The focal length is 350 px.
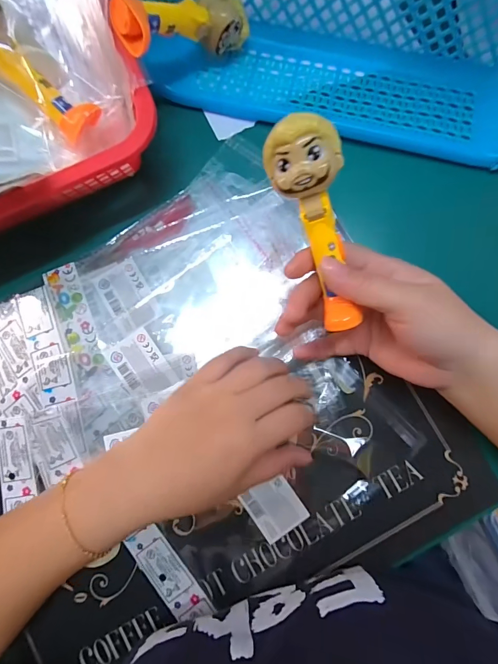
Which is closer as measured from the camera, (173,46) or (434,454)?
(434,454)

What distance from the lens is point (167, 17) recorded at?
0.832 ft

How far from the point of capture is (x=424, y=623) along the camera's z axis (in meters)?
0.201

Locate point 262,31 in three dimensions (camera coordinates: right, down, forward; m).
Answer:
(0.013, -0.289, 0.327)

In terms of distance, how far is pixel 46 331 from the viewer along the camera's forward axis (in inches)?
11.58

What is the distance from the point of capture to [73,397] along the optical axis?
0.935ft

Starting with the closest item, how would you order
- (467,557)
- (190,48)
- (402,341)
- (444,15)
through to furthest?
(402,341)
(444,15)
(190,48)
(467,557)

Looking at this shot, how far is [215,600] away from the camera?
276mm

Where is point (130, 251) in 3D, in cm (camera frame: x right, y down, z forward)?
(-10.3, -7.0, 30.1)

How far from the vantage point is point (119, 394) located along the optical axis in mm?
287

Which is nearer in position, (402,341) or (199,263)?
(402,341)

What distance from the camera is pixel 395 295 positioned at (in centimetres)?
20.2

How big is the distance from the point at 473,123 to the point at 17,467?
48.6 centimetres

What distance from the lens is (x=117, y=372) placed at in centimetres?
28.7

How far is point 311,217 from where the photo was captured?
0.202 meters

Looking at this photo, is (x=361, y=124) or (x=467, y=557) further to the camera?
(x=467, y=557)

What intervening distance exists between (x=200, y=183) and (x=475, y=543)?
87.5cm

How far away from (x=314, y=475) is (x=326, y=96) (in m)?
0.329

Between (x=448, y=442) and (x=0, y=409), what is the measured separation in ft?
1.200

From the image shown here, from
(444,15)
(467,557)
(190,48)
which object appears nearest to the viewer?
(444,15)

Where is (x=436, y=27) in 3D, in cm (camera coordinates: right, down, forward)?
(15.7, -25.5, 28.4)

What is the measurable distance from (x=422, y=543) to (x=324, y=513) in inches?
3.11

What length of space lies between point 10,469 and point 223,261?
24.4cm
